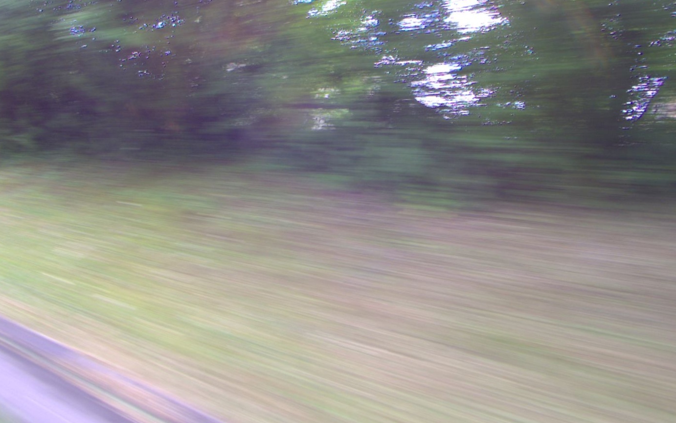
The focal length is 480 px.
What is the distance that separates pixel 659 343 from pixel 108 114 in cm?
1062

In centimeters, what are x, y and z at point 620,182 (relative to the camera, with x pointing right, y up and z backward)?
(311, 31, -551)

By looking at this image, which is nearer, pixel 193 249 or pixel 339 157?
pixel 193 249

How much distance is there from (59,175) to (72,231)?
352 centimetres

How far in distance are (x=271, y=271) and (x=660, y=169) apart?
444 centimetres

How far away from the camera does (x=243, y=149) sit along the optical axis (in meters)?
8.97

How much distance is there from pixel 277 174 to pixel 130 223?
2.33 m

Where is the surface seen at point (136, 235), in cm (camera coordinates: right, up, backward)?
(-258, -30, -603)

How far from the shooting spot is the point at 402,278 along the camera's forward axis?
15.0 feet

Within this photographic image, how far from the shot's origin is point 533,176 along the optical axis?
514 centimetres

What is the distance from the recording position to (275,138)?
9407 millimetres

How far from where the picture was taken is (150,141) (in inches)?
367

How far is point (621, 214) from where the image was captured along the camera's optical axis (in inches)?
200

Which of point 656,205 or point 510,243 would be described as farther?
point 656,205

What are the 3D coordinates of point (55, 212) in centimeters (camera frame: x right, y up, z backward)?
(-431, -2, -712)

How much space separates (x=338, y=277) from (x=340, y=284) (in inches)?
6.1

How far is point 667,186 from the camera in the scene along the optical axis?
537cm

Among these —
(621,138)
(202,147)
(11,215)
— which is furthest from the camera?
(202,147)

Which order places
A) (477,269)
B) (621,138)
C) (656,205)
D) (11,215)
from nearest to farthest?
(477,269), (656,205), (621,138), (11,215)

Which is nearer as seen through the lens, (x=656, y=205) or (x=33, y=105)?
(x=656, y=205)

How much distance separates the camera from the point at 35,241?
19.7 ft

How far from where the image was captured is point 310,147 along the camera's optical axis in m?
7.20

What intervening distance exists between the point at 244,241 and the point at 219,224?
639mm
